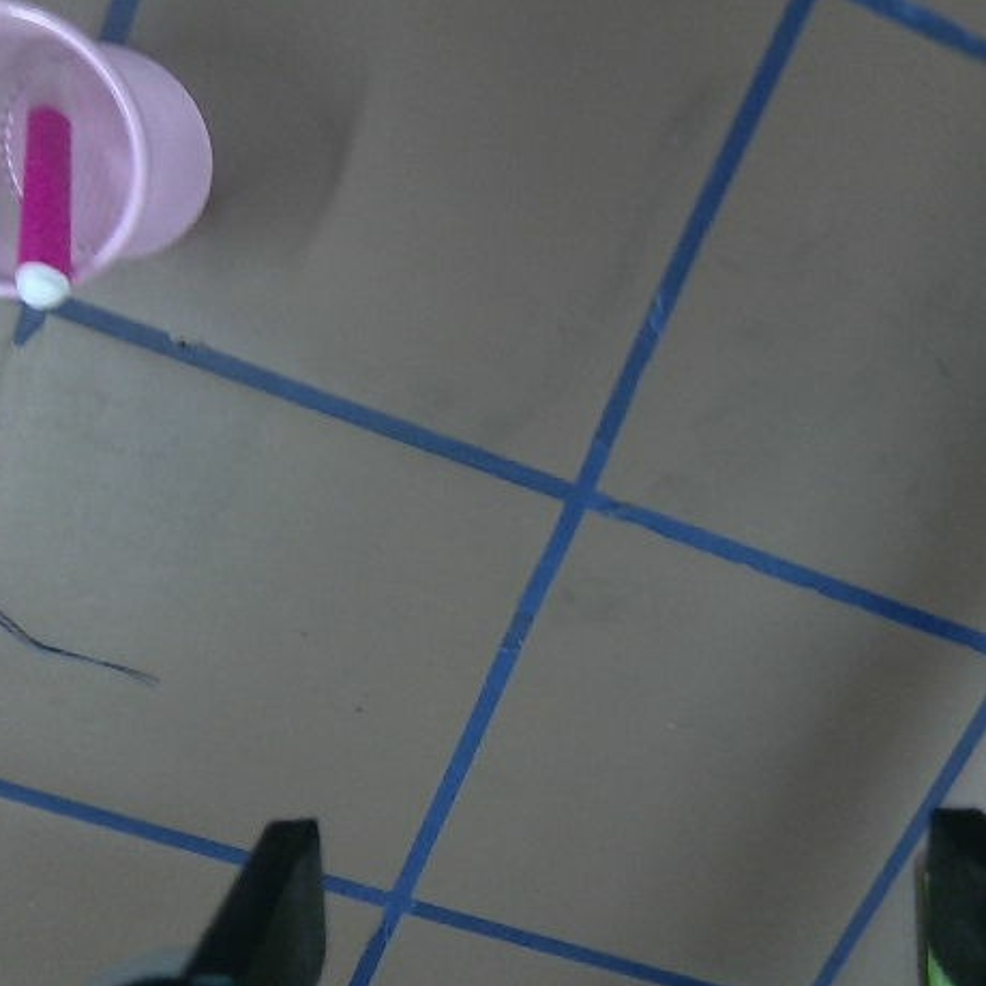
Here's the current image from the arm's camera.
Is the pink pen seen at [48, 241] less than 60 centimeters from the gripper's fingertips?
yes
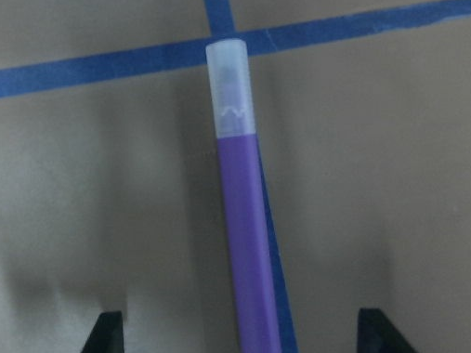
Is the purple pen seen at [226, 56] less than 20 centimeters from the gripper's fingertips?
yes
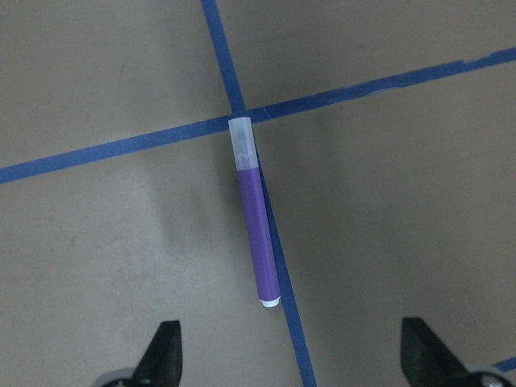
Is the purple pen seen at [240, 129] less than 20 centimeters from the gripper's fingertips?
yes
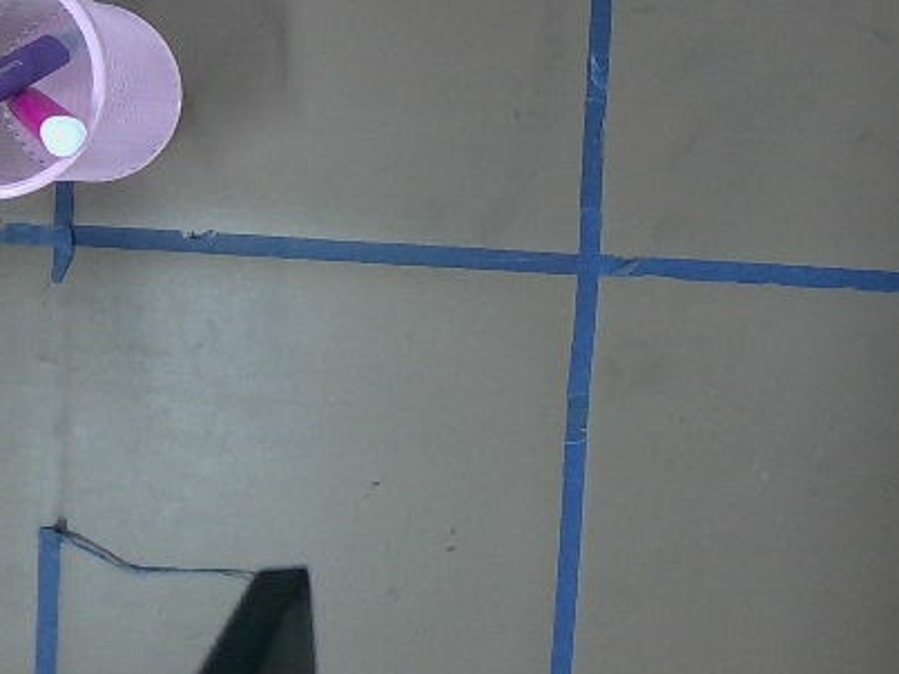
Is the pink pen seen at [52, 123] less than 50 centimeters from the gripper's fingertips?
yes
